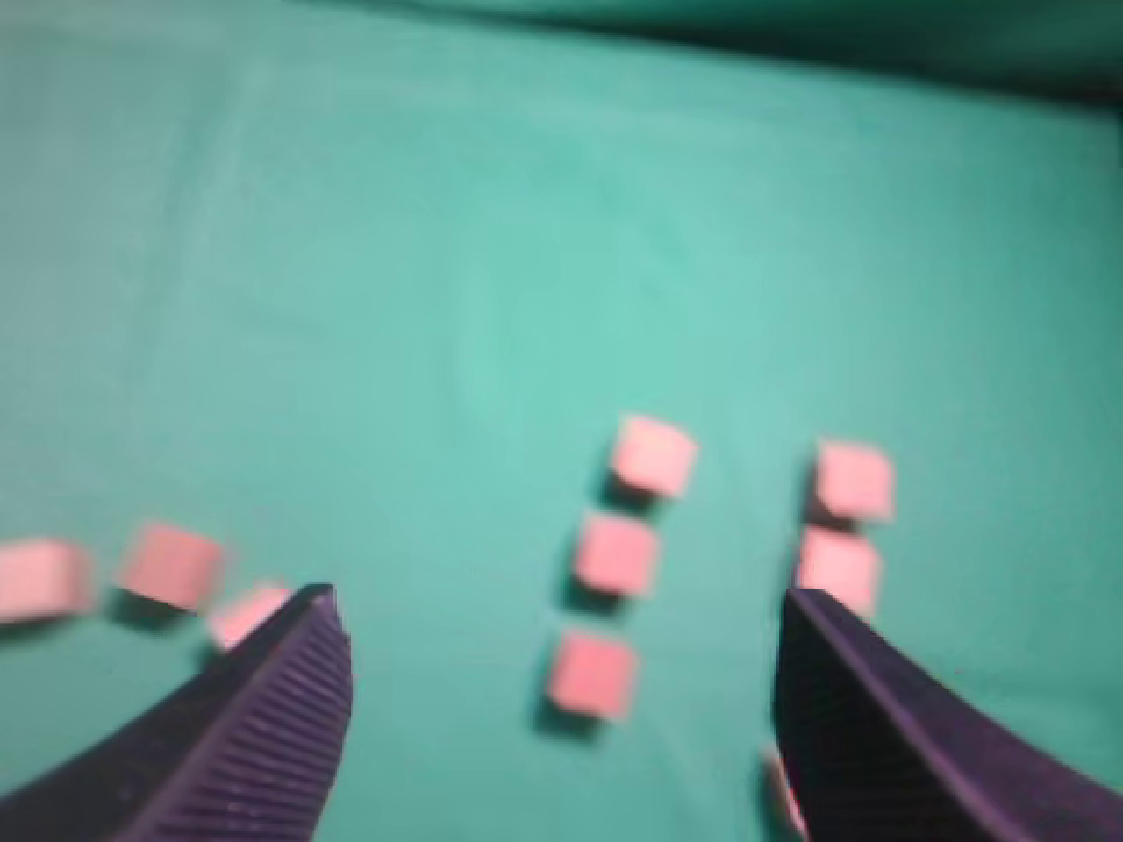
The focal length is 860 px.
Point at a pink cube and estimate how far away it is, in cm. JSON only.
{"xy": [593, 667], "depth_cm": 36.6}
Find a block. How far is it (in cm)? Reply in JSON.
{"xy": [44, 574], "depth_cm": 36.9}
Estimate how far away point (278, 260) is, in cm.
45.6
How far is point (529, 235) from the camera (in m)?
0.469
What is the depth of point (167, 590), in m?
0.365
